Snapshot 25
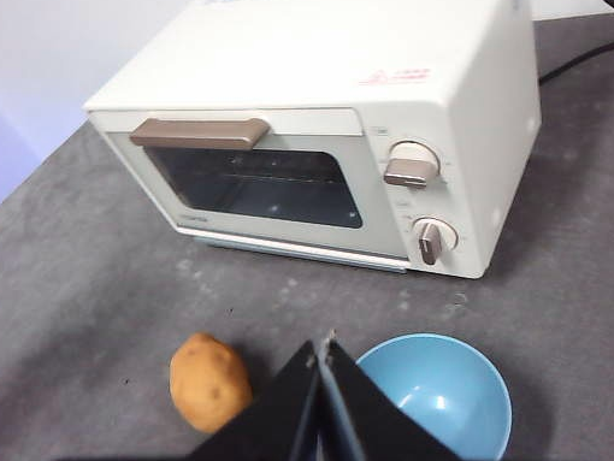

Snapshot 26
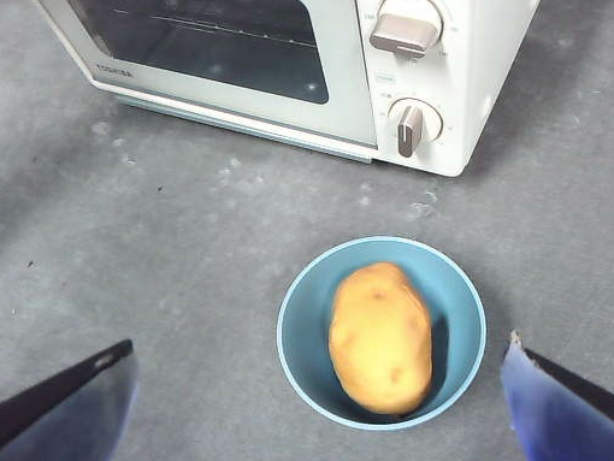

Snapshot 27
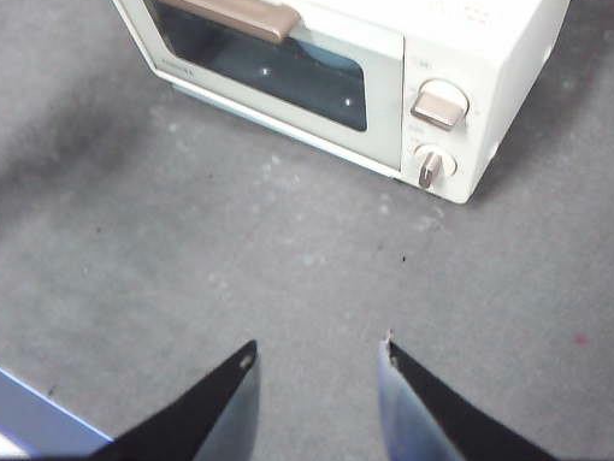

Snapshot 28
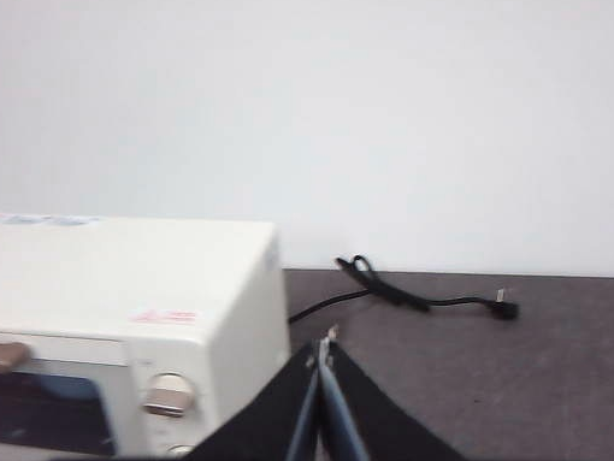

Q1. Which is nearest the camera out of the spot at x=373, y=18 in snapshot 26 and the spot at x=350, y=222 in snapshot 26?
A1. the spot at x=373, y=18 in snapshot 26

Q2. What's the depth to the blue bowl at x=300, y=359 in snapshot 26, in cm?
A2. ~32.7 centimeters

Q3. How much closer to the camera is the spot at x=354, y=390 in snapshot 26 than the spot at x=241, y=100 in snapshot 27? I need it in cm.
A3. 24.0 centimeters

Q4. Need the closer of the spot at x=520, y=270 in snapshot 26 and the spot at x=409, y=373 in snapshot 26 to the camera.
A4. the spot at x=409, y=373 in snapshot 26

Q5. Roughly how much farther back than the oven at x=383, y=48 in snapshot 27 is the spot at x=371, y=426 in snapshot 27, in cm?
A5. ~6.0 centimeters

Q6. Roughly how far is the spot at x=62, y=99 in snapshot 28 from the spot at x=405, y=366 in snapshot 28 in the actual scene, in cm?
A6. ~61.7 centimeters

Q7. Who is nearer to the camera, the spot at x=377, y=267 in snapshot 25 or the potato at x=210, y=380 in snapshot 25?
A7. the potato at x=210, y=380 in snapshot 25

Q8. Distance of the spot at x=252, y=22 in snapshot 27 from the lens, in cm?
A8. ~37.6 centimeters

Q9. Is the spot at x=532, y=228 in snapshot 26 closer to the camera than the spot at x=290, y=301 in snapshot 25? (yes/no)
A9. yes

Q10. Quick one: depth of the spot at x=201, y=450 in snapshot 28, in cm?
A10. ~8.1 centimeters

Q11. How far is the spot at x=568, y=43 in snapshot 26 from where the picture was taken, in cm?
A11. ~47.4 centimeters

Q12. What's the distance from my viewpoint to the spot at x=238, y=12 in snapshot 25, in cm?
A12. ~54.1 centimeters

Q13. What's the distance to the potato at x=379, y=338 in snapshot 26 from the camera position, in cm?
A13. ~30.5 centimeters

